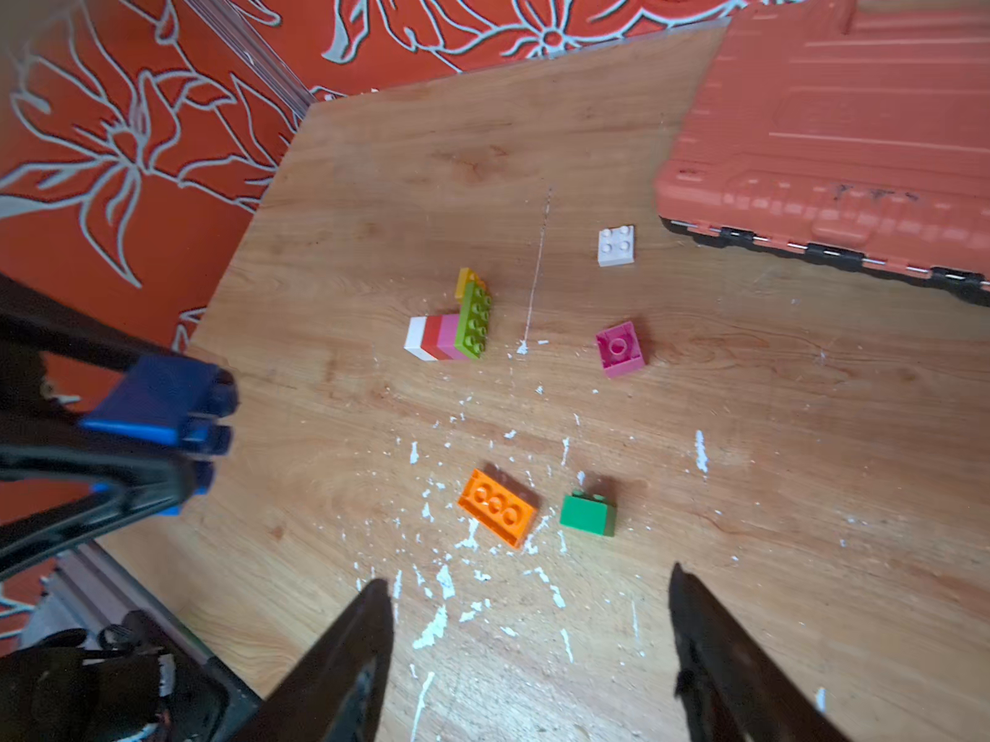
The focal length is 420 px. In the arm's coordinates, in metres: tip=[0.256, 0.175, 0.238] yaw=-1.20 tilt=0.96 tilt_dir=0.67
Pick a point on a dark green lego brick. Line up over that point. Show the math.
Dark green lego brick: at (587, 514)
Where the gripper would land: (664, 578)
Gap right in the picture: about -0.043 m
Gap up in the picture: about 0.037 m
Picture right, in the arm's axes = (cos(yaw), sin(yaw)) = (cos(-1.20), sin(-1.20)) = (0.362, -0.932)
Picture up, in the arm's axes = (-sin(yaw), cos(yaw)) = (0.932, 0.362)
Move = gap right * picture right + gap up * picture up = -0.043 * (0.362, -0.932) + 0.037 * (0.932, 0.362) = (0.019, 0.053) m
Goal = tip + move = (0.256, 0.175) + (0.019, 0.053) = (0.275, 0.228) m
Distance to move = sqrt(0.019^2 + 0.053^2) = 0.056 m
Lined up before moving (within 0.02 m)? 0.056 >= 0.02, so no
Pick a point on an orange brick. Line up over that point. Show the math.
Orange brick: at (488, 501)
Where the gripper would land: (664, 578)
Gap right in the picture: about -0.131 m
Gap up in the picture: about 0.052 m
Picture right, in the arm's axes = (cos(yaw), sin(yaw)) = (cos(-1.20), sin(-1.20)) = (0.362, -0.932)
Picture up, in the arm's axes = (-sin(yaw), cos(yaw)) = (0.932, 0.362)
Move = gap right * picture right + gap up * picture up = -0.131 * (0.362, -0.932) + 0.052 * (0.932, 0.362) = (0.001, 0.141) m
Goal = tip + move = (0.256, 0.175) + (0.001, 0.141) = (0.257, 0.316) m
Distance to move = sqrt(0.001^2 + 0.141^2) = 0.141 m
Lined up before moving (within 0.02 m)? 0.141 >= 0.02, so no
